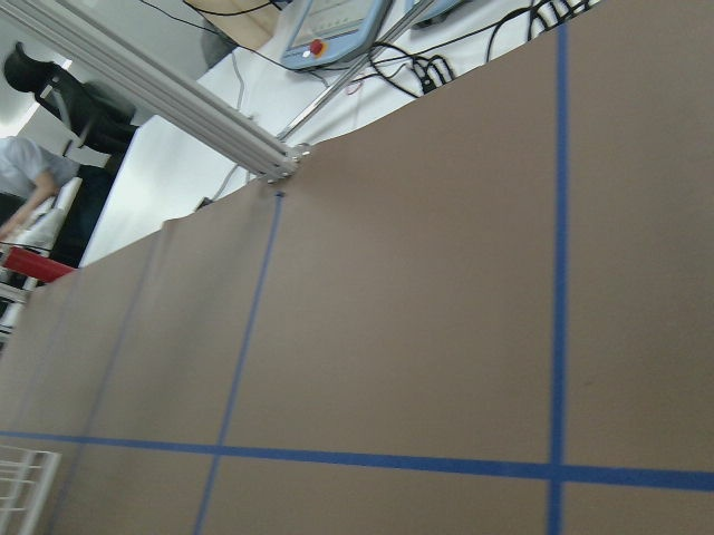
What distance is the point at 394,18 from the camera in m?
0.871

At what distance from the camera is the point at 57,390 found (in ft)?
2.833

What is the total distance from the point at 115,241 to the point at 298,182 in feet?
2.612

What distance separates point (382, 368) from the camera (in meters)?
0.457

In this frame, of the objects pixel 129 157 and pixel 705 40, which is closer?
pixel 705 40

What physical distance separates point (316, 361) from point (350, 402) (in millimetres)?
66

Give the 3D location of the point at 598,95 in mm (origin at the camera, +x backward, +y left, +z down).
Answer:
(-431, -203, -143)

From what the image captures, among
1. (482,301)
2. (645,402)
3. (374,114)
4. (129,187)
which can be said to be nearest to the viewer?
(645,402)

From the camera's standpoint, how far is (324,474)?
0.447m

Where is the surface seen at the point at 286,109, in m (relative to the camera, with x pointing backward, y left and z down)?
(-1.003, 0.138, -0.304)

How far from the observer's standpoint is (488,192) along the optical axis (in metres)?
0.464

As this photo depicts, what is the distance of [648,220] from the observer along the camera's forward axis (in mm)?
363

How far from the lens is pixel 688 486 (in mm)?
287

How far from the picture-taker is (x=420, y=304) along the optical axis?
46.0 cm

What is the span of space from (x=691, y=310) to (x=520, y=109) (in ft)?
0.794

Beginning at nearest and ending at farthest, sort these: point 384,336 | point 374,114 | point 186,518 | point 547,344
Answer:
point 547,344 → point 384,336 → point 186,518 → point 374,114

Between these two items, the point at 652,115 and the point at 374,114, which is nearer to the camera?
the point at 652,115

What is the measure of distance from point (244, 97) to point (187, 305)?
2.007 ft

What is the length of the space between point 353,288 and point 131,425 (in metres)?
0.378

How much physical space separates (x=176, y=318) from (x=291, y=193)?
241 mm

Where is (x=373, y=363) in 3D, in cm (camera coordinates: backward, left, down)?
(-46.6, -1.5, 8.9)

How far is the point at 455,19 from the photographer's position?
2.460 ft

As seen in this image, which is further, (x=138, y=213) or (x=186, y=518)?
(x=138, y=213)
